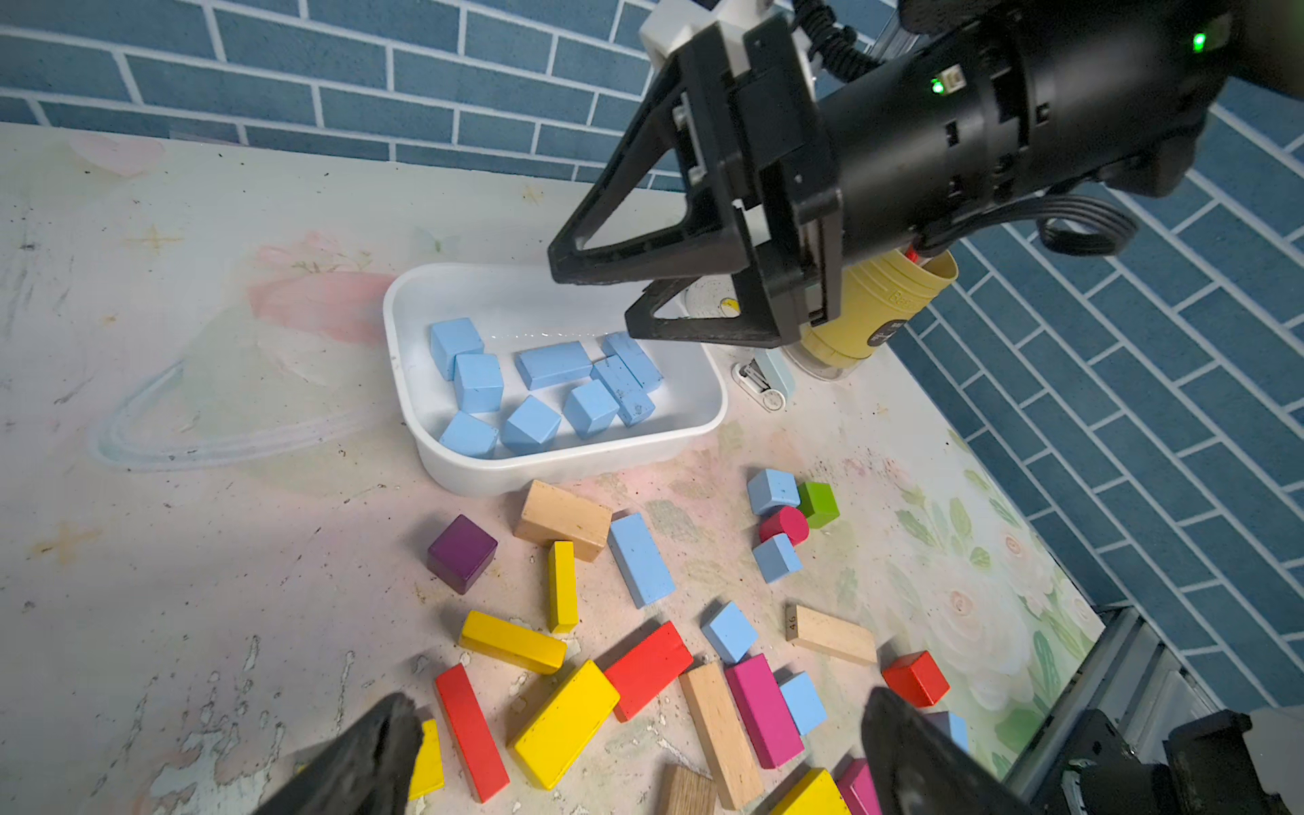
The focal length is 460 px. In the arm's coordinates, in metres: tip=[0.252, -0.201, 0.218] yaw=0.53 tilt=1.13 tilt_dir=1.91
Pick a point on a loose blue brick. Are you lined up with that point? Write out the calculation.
Loose blue brick: pixel (640, 559)
Where the gripper would land if it went straight down: (500, 750)
Error right in the image: about 0.081 m
Error up in the image: about 0.110 m
Image right, in the arm's axes = (cos(yaw), sin(yaw)) = (cos(0.53), sin(0.53)) = (0.863, 0.506)
Image up, in the arm's axes = (-sin(yaw), cos(yaw)) = (-0.506, 0.863)
Move = error right * image right + error up * image up = 0.081 * (0.863, 0.506) + 0.110 * (-0.506, 0.863) = (0.014, 0.136) m
Target = tip + move = (0.252, -0.201) + (0.014, 0.136) = (0.266, -0.065) m
Length of the move = sqrt(0.014^2 + 0.136^2) = 0.137 m
Lined up (within 0.02 m)? 0.137 >= 0.02, so no
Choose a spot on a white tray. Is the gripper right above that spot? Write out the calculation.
White tray: pixel (564, 466)
Where the gripper would land if it went straight down: (500, 750)
Error right in the image: about 0.014 m
Error up in the image: about 0.152 m
Image right, in the arm's axes = (cos(yaw), sin(yaw)) = (cos(0.53), sin(0.53)) = (0.863, 0.506)
Image up, in the arm's axes = (-sin(yaw), cos(yaw)) = (-0.506, 0.863)
Move = error right * image right + error up * image up = 0.014 * (0.863, 0.506) + 0.152 * (-0.506, 0.863) = (-0.065, 0.138) m
Target = tip + move = (0.252, -0.201) + (-0.065, 0.138) = (0.187, -0.063) m
Length of the move = sqrt((-0.065)^2 + 0.138^2) = 0.153 m
Lined up (within 0.02 m)? 0.153 >= 0.02, so no
